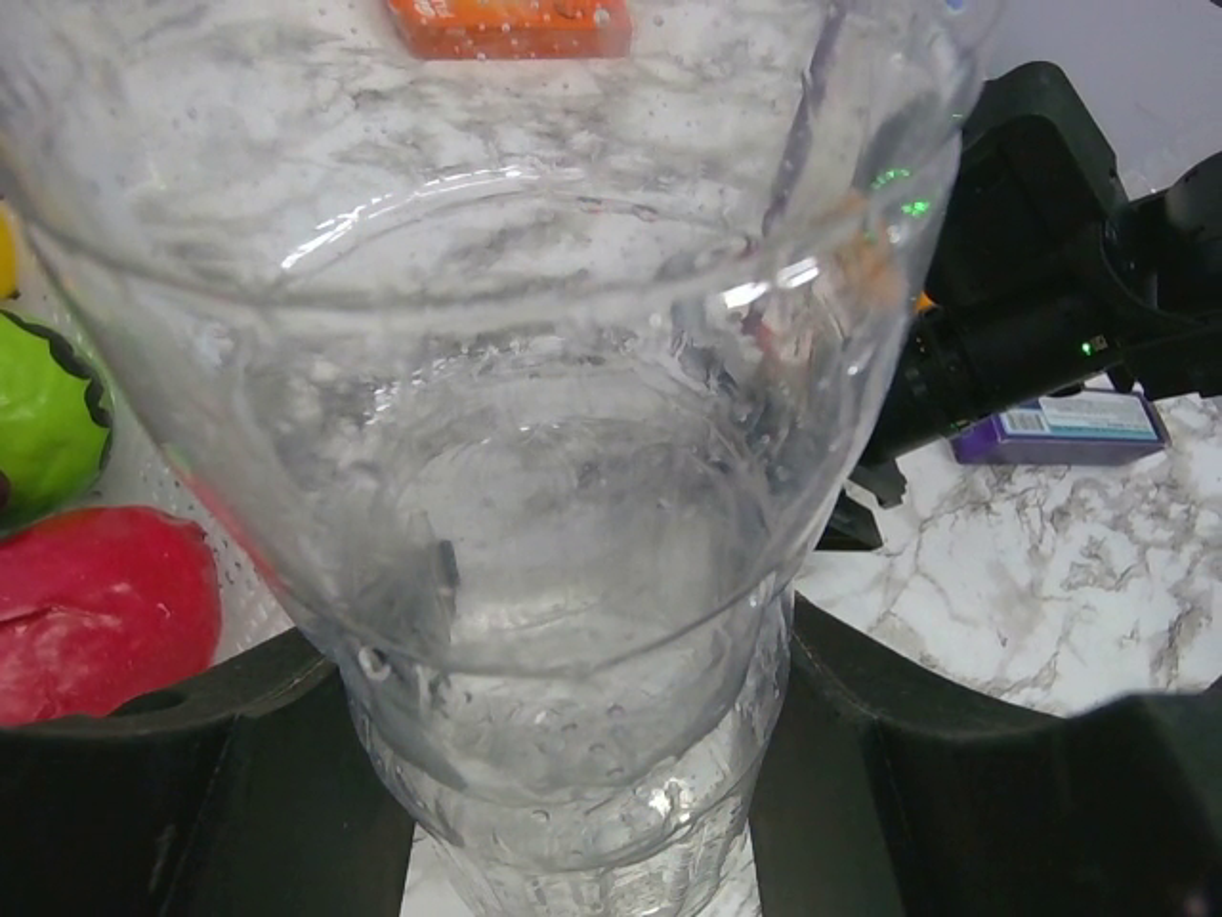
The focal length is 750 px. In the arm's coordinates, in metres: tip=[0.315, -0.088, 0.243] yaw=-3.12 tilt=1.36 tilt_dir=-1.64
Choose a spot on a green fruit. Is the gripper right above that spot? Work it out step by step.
Green fruit: at (58, 409)
Spot straight below the gripper: (420, 721)
Offset right in the image ≈ -0.148 m
Offset up in the image ≈ 0.087 m
Image right, in the arm's axes = (cos(yaw), sin(yaw)) = (cos(-3.12), sin(-3.12)) = (-1.000, -0.022)
Image up, in the arm's axes = (-sin(yaw), cos(yaw)) = (0.022, -1.000)
Move = offset right × image right + offset up × image up = -0.148 × (-1.000, -0.022) + 0.087 × (0.022, -1.000) = (0.150, -0.084) m
New position = tip + move = (0.315, -0.088) + (0.150, -0.084) = (0.465, -0.172) m
Distance to move = √(0.150² + (-0.084)²) = 0.172 m
Lined up (within 0.02 m)? 0.172 ≥ 0.02, so no
